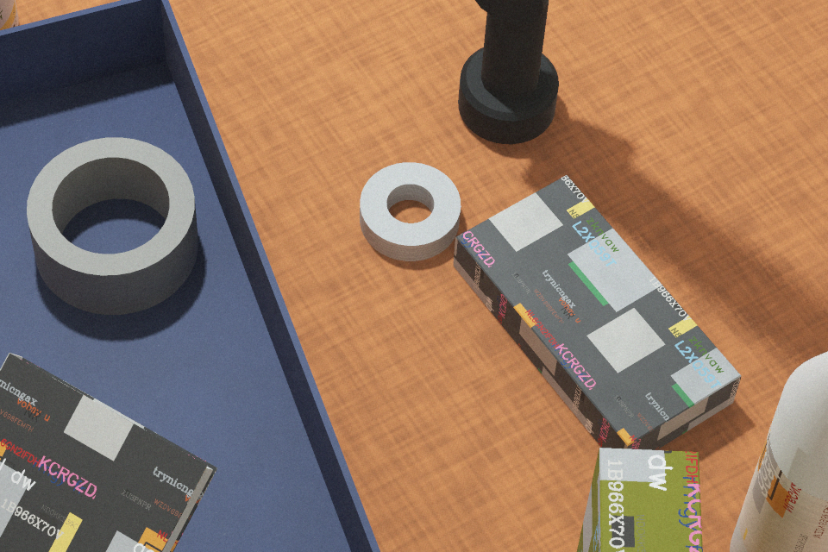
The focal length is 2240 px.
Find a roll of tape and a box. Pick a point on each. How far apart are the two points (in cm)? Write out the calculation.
Roll of tape: pixel (405, 235), depth ≈ 148.4 cm
Box: pixel (595, 320), depth ≈ 143.3 cm
Gap in the image plane ≈ 13.4 cm
Depth gap = 148.4 − 143.3 = 5.1 cm
Distance = √(gap in the image plane² + depth gap²) = √(13.4² + 5.1²) = 14.3 cm
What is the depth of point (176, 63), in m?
1.529
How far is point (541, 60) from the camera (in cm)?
154.6
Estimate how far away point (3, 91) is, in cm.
154.1
